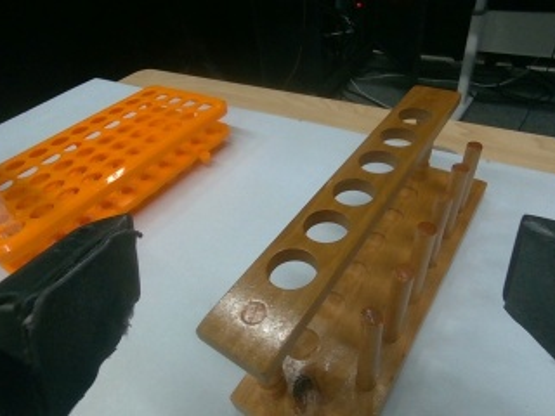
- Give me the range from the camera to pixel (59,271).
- 64 mm
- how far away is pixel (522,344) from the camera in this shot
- 211 mm
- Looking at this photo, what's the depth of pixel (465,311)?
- 232 mm
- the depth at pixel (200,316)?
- 253 mm
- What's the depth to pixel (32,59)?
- 1086 mm
